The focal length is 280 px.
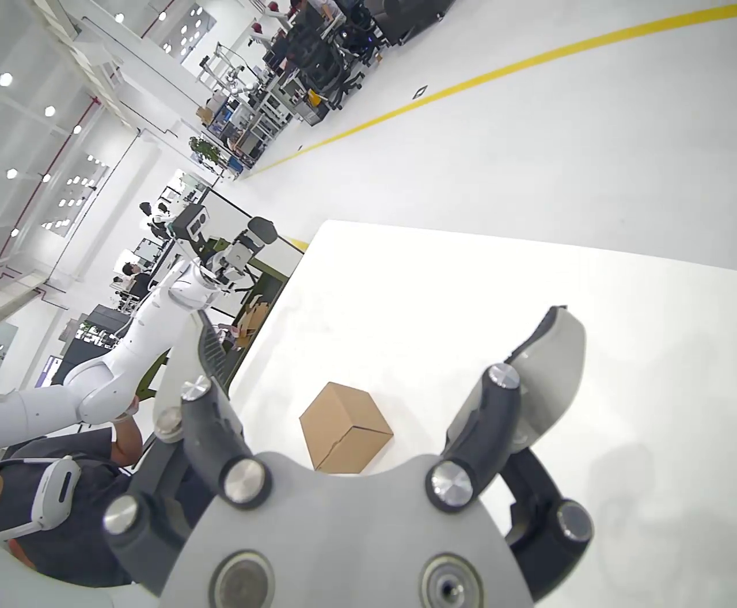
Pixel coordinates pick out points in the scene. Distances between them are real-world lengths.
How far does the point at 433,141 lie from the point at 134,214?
237.65 inches

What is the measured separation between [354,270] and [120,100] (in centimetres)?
750.9

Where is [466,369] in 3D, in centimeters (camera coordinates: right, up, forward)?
(13.8, -9.7, 33.8)

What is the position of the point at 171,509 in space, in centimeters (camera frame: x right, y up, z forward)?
(-4.7, -5.5, 6.6)

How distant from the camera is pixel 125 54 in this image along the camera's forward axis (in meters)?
3.897

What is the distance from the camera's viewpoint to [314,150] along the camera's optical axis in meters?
3.355

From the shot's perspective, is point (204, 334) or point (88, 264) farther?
point (88, 264)

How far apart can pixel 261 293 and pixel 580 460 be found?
4.420ft

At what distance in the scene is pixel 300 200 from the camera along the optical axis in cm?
292.5

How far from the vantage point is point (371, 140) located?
93.59 inches

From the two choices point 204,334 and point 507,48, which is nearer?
point 204,334

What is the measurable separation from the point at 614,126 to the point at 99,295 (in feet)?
23.225

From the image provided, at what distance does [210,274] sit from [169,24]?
680.8cm

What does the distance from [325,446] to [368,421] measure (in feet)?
0.206

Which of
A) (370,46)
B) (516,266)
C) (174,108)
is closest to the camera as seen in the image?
(516,266)

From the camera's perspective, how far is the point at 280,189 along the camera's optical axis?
142.11 inches

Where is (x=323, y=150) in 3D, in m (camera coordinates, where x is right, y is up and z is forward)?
(-0.377, 1.636, 3.135)

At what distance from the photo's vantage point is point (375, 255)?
575 mm

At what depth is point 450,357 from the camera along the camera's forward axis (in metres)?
0.361

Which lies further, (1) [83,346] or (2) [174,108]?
(2) [174,108]

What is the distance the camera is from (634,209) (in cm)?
77.1

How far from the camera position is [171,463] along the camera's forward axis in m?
0.072

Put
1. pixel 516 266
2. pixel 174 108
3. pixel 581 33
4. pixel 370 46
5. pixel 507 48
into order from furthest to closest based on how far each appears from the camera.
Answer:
pixel 174 108
pixel 370 46
pixel 507 48
pixel 581 33
pixel 516 266
